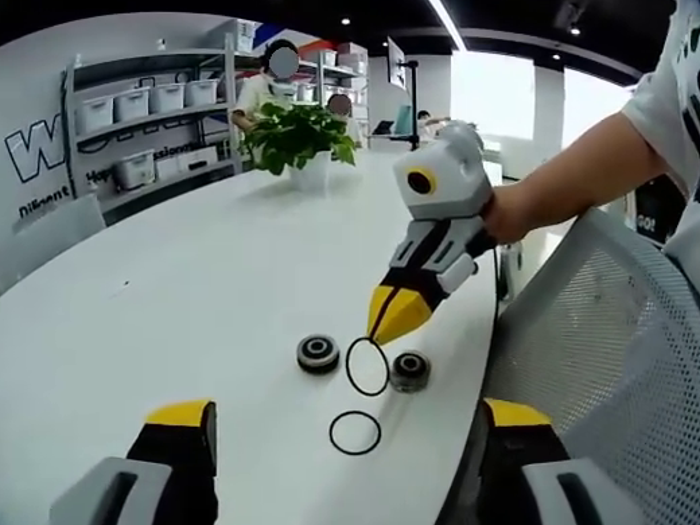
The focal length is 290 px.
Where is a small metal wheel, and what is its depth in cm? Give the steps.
Location: (318, 357)
Endpoints: (296, 354), (339, 354)
Span in the image = 339 - 296 = 43 px
Real span: about 4.3 cm
Depth = focal length * real span / span in the image = 290 * 4.3 / 43 = 29.0 cm
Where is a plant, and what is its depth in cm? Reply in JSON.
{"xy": [288, 136], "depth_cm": 77.9}
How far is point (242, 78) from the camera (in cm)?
216.1
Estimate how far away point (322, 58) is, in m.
2.930
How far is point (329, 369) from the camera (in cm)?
27.3
